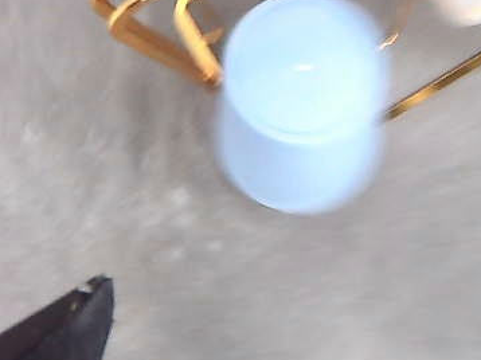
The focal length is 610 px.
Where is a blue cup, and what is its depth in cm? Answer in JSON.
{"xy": [304, 62], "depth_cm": 22.2}
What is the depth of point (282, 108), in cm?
22.0
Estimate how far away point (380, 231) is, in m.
0.366
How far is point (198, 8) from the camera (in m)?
0.382
